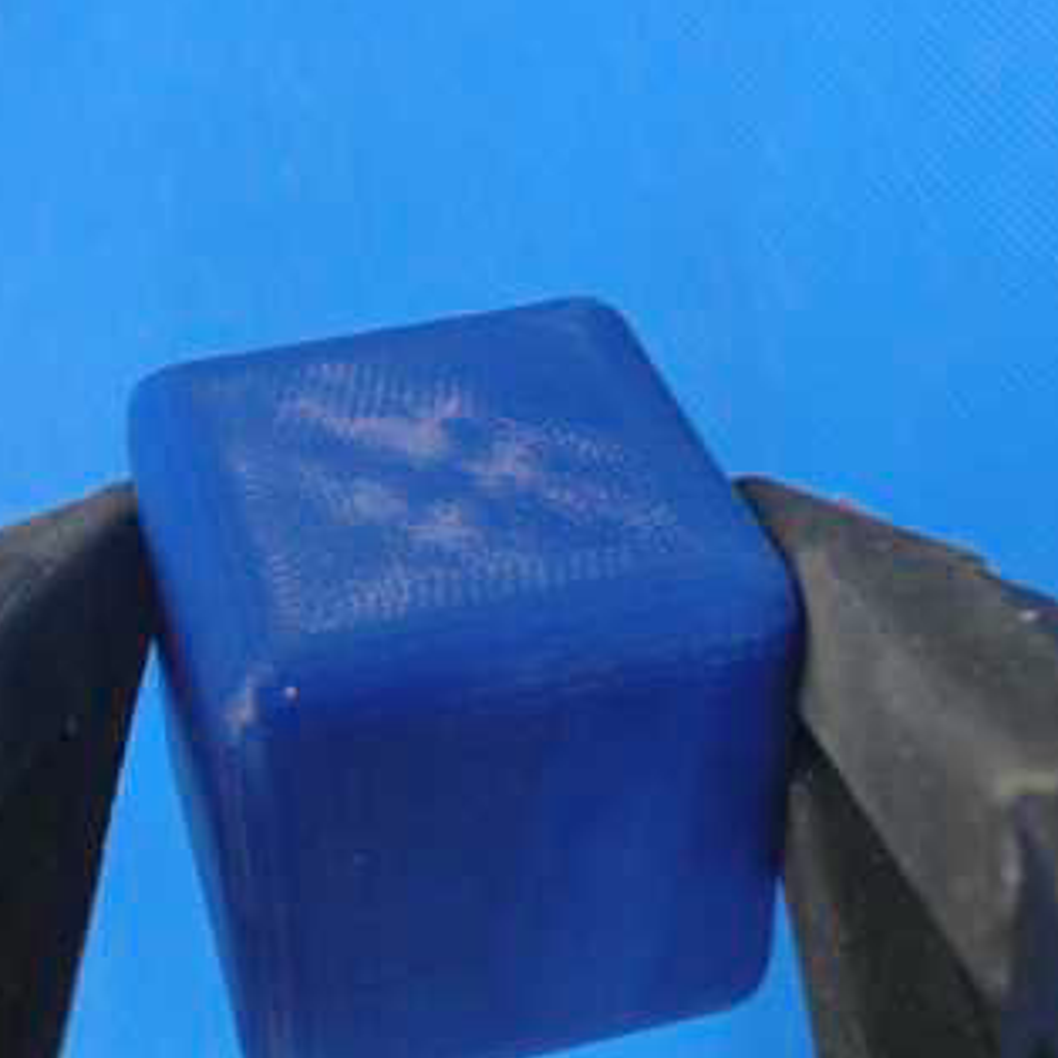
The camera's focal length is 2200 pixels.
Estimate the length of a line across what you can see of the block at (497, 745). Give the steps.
True span ≈ 5.4 cm
Edge pixels: (428, 325), (548, 1053)
Apparent span = sqrt((548 - 428)^2 + (1053 - 325)^2) = 738 px
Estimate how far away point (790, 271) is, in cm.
24.5
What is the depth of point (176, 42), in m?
0.255
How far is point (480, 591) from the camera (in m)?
0.137
